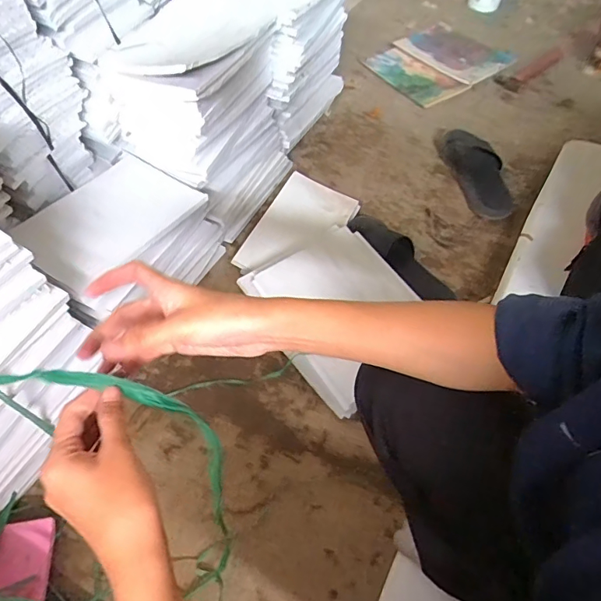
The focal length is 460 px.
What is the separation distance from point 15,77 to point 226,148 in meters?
0.344

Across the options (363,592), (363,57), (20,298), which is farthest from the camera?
(363,57)

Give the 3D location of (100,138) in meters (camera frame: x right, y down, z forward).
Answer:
(-0.360, -0.291, 0.833)

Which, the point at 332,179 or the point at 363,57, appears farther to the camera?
the point at 363,57

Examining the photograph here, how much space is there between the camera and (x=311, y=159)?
1.081 m

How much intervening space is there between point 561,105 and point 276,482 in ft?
4.378

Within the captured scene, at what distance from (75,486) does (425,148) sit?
1098 millimetres

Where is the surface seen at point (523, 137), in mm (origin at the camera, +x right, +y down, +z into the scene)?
(584, -427, 1210)

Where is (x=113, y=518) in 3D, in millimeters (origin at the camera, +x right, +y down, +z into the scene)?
(-107, 125, 265)

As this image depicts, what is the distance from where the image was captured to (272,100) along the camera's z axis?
95.2 centimetres

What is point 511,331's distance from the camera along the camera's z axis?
0.351 metres

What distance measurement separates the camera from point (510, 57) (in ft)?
4.722

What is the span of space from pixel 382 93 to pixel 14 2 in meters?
0.884

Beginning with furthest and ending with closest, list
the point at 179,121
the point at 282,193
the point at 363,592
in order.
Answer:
the point at 282,193 → the point at 179,121 → the point at 363,592

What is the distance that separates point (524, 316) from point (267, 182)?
0.748 m

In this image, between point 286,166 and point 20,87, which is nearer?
point 20,87

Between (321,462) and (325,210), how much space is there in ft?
1.646

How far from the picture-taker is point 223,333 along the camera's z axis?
32.5 cm

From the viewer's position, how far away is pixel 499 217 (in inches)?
39.71

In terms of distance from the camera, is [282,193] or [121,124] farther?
[282,193]

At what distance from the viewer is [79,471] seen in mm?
277

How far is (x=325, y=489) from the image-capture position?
2.228 ft

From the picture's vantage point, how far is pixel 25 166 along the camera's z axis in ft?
2.376
